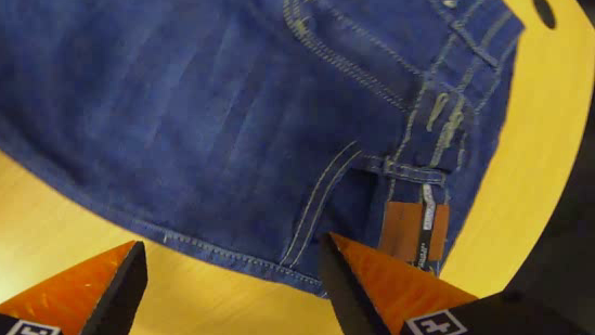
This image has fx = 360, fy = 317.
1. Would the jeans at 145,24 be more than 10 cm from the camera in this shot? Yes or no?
yes
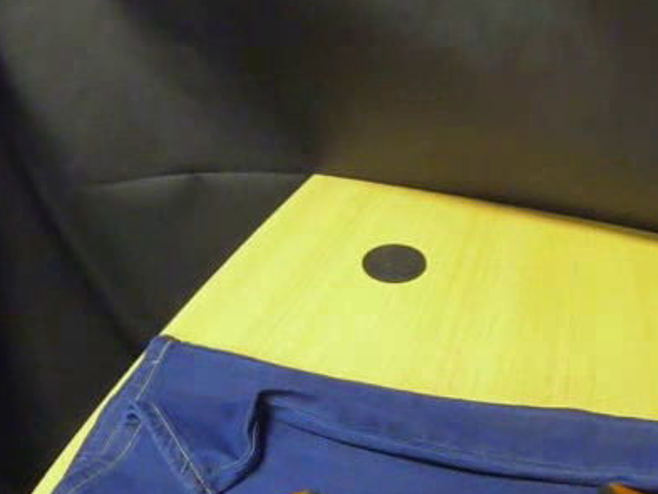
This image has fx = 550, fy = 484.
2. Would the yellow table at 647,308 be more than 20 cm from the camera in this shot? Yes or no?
yes
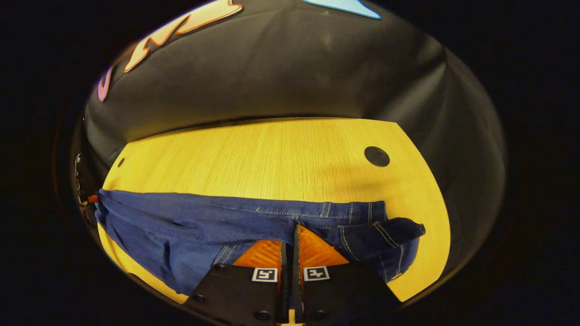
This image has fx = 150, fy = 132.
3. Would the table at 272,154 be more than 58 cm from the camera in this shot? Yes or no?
no
